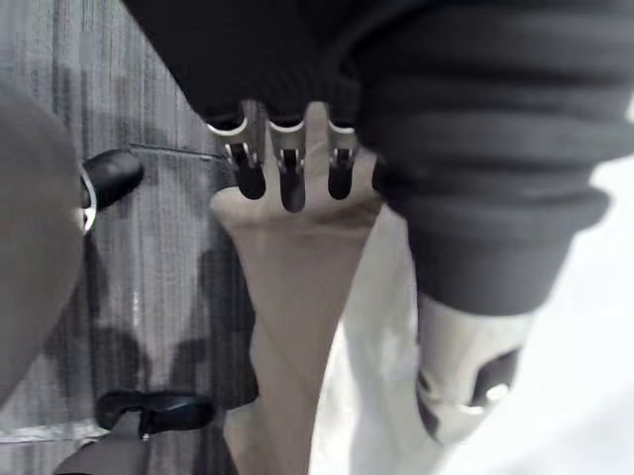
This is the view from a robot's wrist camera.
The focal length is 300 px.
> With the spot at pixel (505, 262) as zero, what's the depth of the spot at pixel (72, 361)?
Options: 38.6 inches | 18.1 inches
18.1 inches
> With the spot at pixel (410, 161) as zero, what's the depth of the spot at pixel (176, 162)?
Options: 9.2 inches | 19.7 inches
19.7 inches
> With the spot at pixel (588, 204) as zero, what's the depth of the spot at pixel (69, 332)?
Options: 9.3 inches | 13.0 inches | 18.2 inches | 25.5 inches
18.2 inches
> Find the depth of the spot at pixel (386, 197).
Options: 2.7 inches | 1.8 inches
2.7 inches
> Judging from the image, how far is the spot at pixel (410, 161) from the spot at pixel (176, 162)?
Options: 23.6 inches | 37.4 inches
23.6 inches
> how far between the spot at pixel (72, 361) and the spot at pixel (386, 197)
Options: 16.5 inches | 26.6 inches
26.6 inches
